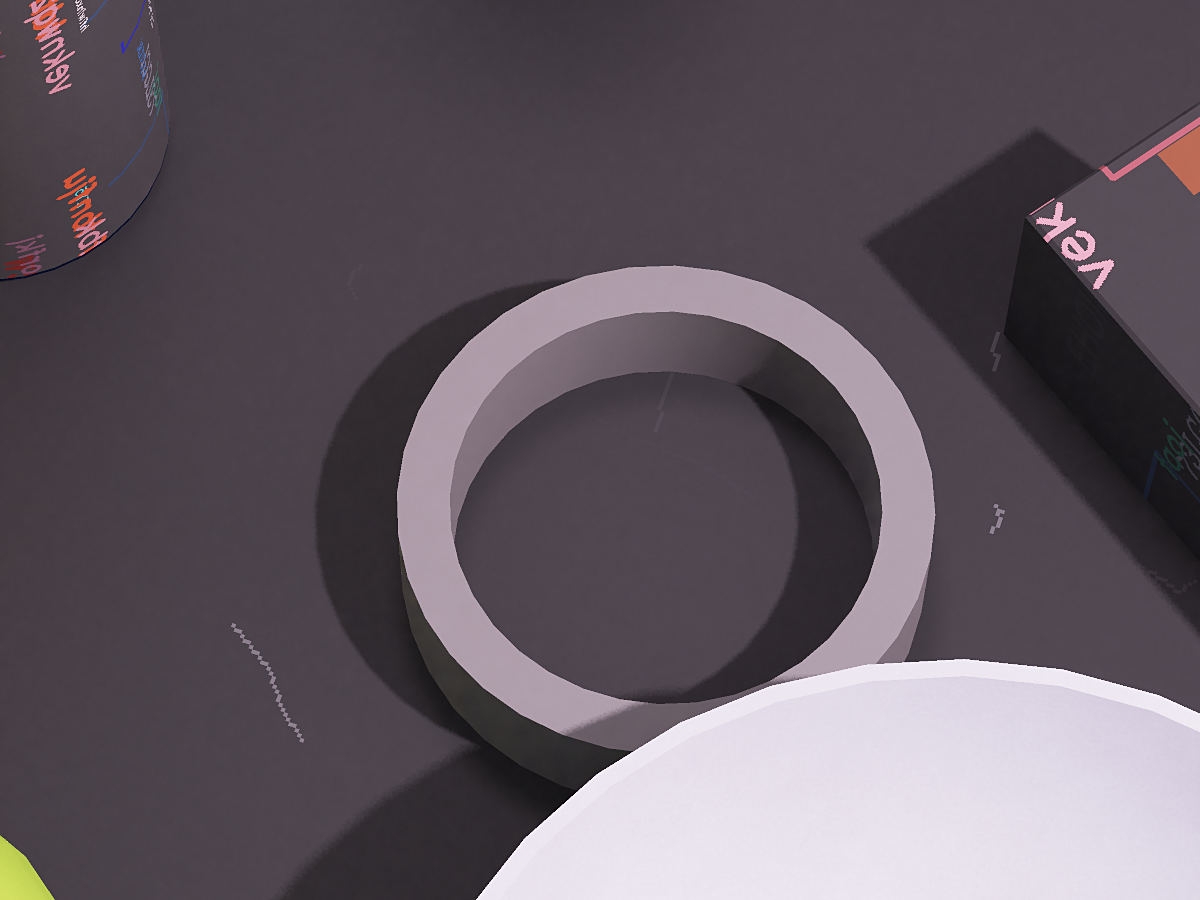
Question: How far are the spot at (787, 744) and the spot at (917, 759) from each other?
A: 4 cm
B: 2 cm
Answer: B

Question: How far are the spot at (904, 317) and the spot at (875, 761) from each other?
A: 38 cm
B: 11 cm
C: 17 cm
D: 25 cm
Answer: B

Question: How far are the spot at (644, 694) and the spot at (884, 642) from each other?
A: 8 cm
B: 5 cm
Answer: B

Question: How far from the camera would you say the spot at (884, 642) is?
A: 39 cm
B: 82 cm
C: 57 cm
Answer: B

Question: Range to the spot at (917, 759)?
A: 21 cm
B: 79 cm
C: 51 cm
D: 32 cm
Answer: B

